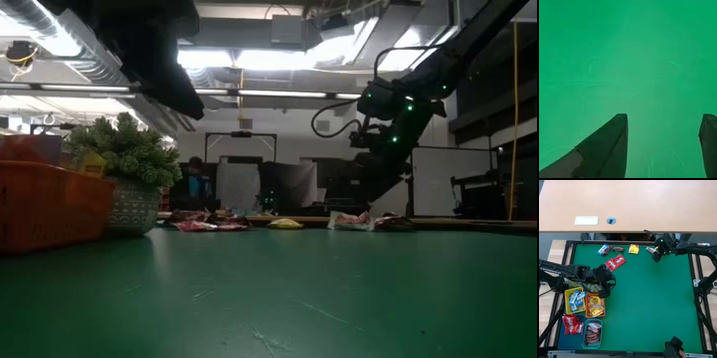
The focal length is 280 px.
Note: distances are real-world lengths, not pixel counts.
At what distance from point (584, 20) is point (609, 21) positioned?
0.029m

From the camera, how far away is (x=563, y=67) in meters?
0.287

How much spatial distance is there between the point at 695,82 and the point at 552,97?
143 mm

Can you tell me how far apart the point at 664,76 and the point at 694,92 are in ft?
0.110

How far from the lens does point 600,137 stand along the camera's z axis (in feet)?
0.269

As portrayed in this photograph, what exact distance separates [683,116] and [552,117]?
12.6 cm

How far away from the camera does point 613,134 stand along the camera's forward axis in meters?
0.084

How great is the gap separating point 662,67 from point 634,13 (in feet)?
0.246

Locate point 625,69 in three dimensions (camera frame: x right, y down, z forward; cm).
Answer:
(-0.2, -2.1, 28.3)

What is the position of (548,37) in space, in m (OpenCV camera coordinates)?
(-0.088, -0.057, 0.302)

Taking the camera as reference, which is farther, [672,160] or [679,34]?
[679,34]

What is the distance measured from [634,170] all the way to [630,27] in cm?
15.3

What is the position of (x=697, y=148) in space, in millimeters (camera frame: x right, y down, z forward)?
(62, 53, 249)

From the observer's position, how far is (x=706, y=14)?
0.307 metres

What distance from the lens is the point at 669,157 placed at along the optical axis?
24.7cm

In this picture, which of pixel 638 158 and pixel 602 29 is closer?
pixel 638 158

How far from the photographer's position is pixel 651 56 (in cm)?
28.8

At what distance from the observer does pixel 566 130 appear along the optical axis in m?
0.260

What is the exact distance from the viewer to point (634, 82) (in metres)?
0.277

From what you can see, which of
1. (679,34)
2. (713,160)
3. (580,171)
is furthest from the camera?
(679,34)

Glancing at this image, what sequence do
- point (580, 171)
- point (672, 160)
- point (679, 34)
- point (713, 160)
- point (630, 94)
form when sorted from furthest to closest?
point (679, 34)
point (630, 94)
point (672, 160)
point (713, 160)
point (580, 171)

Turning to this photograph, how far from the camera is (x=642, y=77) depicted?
10.99 inches

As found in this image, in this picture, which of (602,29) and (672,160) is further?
(602,29)
